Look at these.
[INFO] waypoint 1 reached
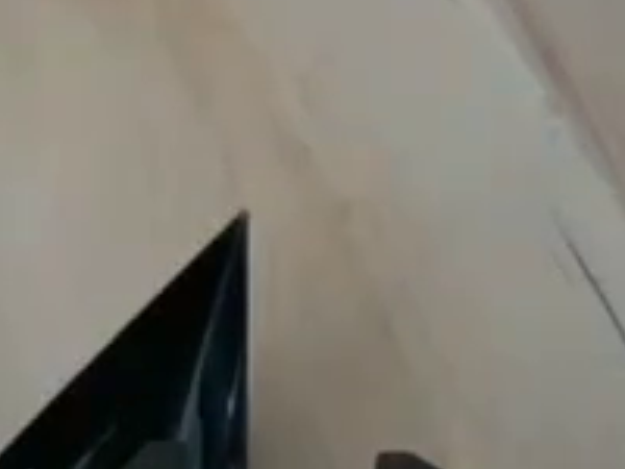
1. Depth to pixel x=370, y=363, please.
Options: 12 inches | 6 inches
6 inches
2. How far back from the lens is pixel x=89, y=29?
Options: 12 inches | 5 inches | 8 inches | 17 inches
8 inches
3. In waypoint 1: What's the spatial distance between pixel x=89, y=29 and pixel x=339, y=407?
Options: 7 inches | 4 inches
4 inches
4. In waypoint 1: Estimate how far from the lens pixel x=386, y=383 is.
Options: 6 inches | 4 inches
6 inches
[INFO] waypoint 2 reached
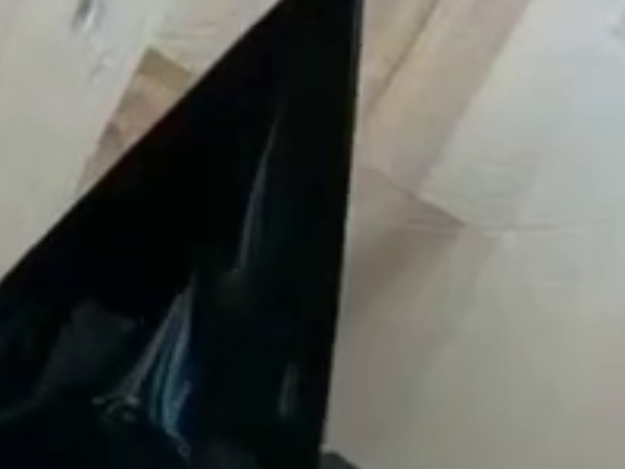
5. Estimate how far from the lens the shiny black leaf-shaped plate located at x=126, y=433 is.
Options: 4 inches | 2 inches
4 inches
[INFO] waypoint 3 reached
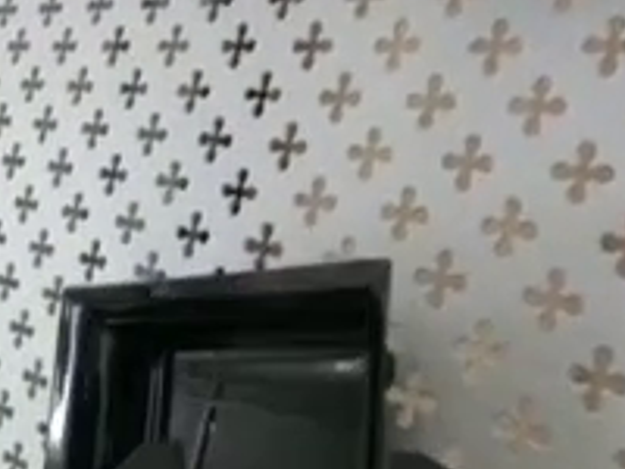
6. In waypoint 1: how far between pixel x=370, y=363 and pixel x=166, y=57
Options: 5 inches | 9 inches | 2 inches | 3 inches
3 inches
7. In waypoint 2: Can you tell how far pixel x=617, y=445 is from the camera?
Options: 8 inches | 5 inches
5 inches
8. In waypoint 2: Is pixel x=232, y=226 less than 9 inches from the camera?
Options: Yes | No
Yes
